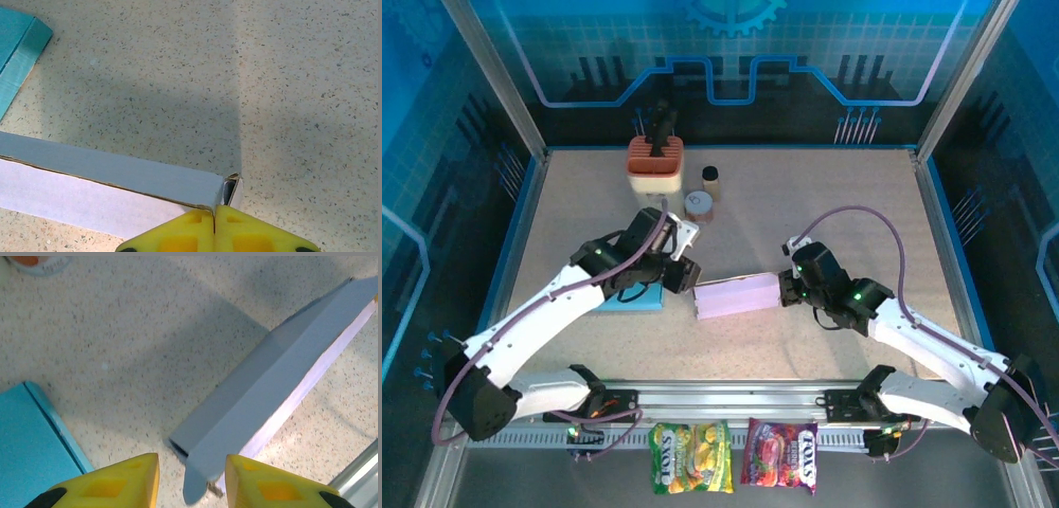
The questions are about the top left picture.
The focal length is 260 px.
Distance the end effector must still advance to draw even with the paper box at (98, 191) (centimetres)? 0.7 centimetres
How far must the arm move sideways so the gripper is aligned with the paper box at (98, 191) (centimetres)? 4.4 centimetres left
